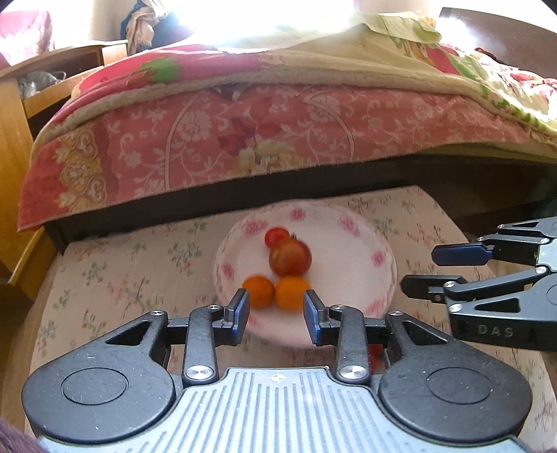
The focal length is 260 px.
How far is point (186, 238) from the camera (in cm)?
32.3
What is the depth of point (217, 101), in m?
0.28
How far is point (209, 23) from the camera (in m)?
1.80
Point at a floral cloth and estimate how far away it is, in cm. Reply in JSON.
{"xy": [109, 280], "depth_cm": 27.1}
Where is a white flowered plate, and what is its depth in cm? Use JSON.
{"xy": [352, 269], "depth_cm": 27.3}
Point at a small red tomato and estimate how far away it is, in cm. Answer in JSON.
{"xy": [275, 235], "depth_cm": 27.9}
